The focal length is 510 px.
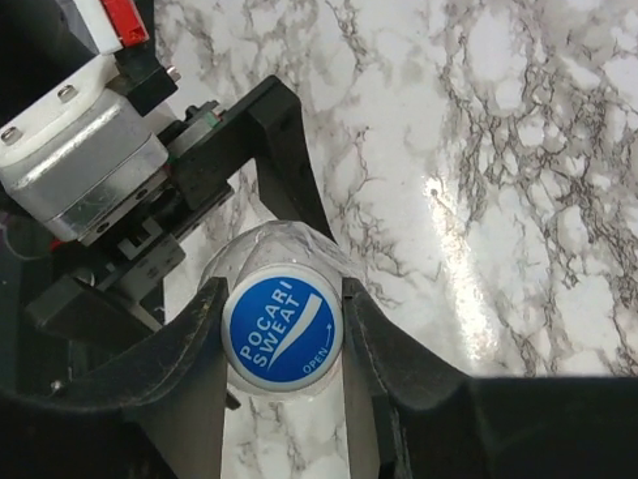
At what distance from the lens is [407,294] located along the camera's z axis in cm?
43.6

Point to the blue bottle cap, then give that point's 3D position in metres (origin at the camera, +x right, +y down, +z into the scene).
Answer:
[281,332], at (-0.009, 0.022, 0.122)

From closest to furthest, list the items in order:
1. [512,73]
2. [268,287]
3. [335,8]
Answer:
[268,287] → [512,73] → [335,8]

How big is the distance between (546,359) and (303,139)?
281mm

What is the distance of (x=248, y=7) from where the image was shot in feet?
1.855

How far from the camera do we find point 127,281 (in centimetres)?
24.5

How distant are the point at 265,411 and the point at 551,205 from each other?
11.63 inches

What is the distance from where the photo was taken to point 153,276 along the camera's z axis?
26.4cm

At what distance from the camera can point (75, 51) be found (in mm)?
219

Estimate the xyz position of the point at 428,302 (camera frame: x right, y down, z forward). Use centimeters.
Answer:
(9.1, 5.2, 43.0)

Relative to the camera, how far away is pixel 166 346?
9.5cm

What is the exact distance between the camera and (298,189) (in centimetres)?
24.7

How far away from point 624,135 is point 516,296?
0.548ft

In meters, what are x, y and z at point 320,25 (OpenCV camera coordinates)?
(0.001, -0.227, 0.535)

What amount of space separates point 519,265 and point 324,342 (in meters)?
0.339

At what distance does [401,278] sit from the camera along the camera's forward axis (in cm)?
44.1

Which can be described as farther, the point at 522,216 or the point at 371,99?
the point at 371,99

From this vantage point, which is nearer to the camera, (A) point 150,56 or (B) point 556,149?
(A) point 150,56
